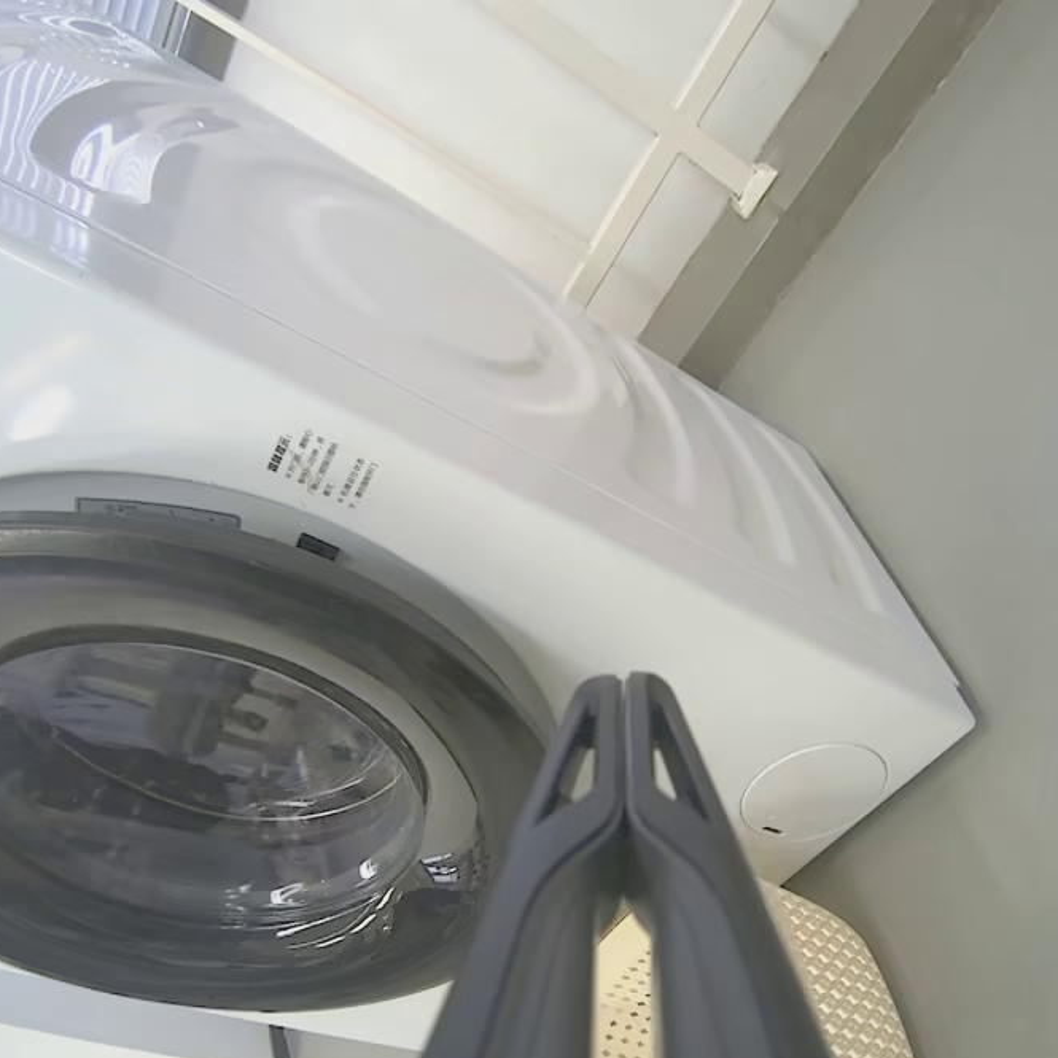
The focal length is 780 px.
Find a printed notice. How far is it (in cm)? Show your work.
Pixel: (320, 466)
Edge pixels: (275, 443), (367, 491)
Size in pixels = sqrt((367 - 275)^2 + (491 - 443)^2) = 104 px
True size: about 4.5 cm
Distance = focal length * true size / size in pixels = 780 * 4.5 / 104 = 33.8 cm
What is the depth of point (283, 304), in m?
0.378
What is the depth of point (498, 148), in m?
1.033
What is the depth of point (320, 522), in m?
0.374
